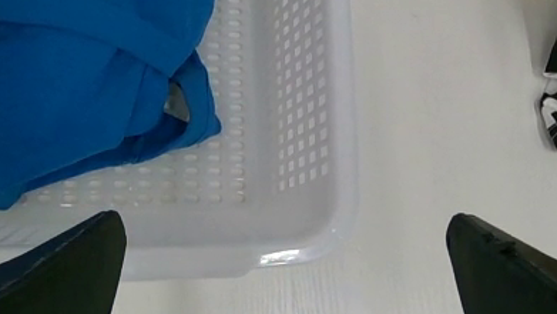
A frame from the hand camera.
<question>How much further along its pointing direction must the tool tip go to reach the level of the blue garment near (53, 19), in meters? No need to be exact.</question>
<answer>The blue garment near (53, 19) lies ahead of the gripper tips, along the gripper axis, by 0.19 m.</answer>
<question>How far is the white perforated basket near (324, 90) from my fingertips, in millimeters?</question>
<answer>Right now, the white perforated basket near (324, 90) is 186 mm from the gripper tips.</answer>
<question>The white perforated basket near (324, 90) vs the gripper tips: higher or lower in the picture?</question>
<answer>In the picture, the white perforated basket near (324, 90) appears higher than the gripper tips.</answer>
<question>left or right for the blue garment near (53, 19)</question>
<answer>The blue garment near (53, 19) is positioned to the gripper's left.</answer>
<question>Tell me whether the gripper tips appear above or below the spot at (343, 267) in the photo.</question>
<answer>The gripper tips appear above the spot at (343, 267) in the photo.</answer>
